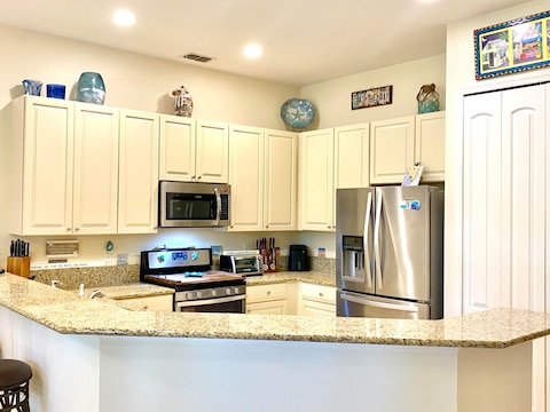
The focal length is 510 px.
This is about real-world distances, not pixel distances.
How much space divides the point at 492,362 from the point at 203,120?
3232 mm

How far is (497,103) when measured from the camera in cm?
338

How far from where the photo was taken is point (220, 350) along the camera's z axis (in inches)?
78.0

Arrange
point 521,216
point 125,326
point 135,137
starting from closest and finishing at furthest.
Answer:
1. point 125,326
2. point 521,216
3. point 135,137

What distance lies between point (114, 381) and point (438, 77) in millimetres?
3646

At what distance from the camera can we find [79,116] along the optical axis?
380 centimetres

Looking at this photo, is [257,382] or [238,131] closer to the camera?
[257,382]

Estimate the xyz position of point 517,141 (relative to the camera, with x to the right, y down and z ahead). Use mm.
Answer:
(1512, -404, 3266)

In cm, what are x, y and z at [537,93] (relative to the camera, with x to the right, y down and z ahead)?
(160, -69, 320)

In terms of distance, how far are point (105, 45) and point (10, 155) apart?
3.91ft

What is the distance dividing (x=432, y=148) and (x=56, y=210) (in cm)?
291

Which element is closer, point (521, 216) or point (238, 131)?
point (521, 216)

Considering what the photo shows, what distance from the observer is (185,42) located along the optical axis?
4121 mm

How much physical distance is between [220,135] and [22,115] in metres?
1.69

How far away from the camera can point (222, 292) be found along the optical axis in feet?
14.1

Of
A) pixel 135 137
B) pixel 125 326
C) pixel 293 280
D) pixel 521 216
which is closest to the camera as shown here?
pixel 125 326

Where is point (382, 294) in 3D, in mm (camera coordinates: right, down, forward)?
(802, 666, 3885)

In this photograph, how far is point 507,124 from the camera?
3323 millimetres

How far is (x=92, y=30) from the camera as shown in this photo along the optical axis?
12.6 ft

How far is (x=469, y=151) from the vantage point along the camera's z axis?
3.52 meters

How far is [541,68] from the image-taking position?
3197 millimetres

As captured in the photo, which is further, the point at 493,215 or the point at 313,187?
the point at 313,187

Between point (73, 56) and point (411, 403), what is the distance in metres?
3.59
